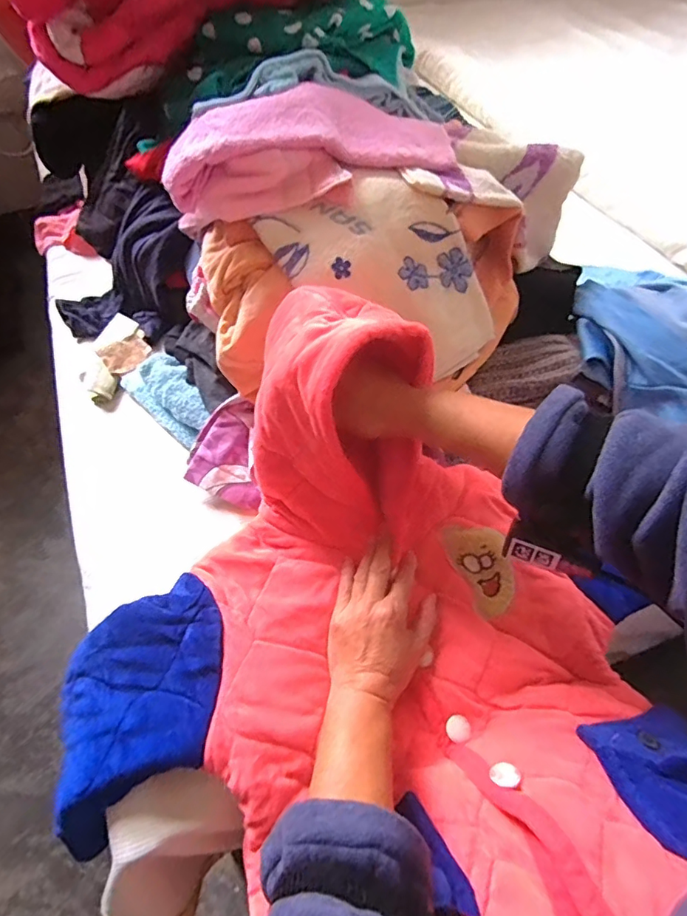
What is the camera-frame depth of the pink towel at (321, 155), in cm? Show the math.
Opposite edges: (163, 186), (442, 124)
Actual size across the view ≈ 29.7 cm
Size in the image = √((442 - 163)² + (186 - 124)²) = 286 px
Focal length ≈ 500 px
Depth = focal length × actual size / size in the image = 500 × 29.7 / 286 = 51.9 cm
